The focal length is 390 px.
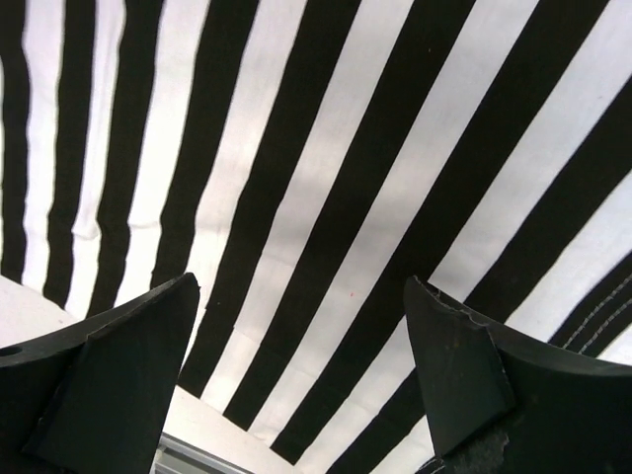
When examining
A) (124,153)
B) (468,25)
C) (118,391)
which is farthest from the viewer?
(124,153)

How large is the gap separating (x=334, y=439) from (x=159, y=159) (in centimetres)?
19.3

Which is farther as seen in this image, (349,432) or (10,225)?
(10,225)

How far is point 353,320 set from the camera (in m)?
0.200

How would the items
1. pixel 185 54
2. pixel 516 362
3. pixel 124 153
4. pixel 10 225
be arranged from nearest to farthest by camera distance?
pixel 516 362 < pixel 185 54 < pixel 124 153 < pixel 10 225

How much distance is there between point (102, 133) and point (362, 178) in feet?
0.466

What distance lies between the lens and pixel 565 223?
0.498 ft

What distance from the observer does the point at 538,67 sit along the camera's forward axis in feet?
0.445

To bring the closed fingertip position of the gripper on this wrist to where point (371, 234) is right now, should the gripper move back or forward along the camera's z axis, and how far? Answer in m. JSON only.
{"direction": "forward", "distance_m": 0.030}

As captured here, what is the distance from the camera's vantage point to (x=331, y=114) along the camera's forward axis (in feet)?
0.537

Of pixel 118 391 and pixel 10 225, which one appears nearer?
pixel 118 391

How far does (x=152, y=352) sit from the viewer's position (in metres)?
0.110

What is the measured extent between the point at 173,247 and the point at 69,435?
0.501 feet

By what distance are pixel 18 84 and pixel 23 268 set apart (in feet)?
0.420

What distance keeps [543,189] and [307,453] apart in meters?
0.210

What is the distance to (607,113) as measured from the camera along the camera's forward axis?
0.134 m

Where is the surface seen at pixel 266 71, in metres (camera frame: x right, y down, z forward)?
(-0.022, -0.074, 0.166)

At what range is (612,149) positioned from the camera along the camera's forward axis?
138mm

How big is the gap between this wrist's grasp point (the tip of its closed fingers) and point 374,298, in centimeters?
5.6

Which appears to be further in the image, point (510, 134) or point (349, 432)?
point (349, 432)

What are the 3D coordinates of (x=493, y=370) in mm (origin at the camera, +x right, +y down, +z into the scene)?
(35, 25, 76)

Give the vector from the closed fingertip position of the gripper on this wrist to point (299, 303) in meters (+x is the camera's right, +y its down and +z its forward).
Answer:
(-0.003, 0.016, 0.057)

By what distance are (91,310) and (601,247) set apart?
11.51 inches

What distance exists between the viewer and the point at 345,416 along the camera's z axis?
22.8 cm

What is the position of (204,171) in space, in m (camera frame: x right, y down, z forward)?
(-0.056, -0.036, 0.193)

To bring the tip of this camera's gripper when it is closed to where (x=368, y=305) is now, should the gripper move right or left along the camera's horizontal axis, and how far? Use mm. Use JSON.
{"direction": "right", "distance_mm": 33}

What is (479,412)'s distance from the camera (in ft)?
0.271
